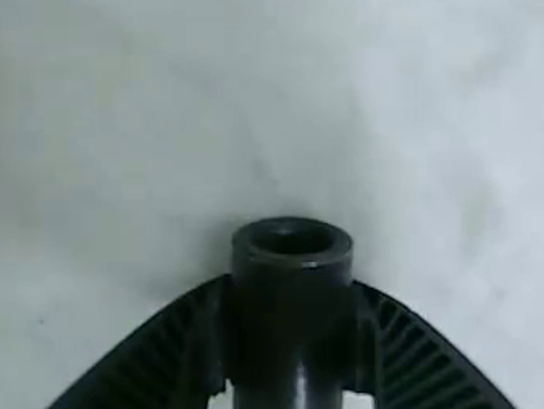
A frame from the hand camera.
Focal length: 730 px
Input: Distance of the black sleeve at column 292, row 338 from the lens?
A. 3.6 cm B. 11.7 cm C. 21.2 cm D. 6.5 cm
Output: B. 11.7 cm
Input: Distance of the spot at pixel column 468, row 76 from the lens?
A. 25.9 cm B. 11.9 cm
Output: B. 11.9 cm
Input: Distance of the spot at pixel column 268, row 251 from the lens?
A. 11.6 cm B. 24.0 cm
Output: A. 11.6 cm
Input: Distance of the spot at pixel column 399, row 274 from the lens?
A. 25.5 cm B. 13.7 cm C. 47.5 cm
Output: B. 13.7 cm
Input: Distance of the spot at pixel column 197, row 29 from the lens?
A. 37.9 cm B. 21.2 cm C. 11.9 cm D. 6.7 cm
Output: C. 11.9 cm
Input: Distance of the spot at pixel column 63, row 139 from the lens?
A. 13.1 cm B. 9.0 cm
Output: A. 13.1 cm
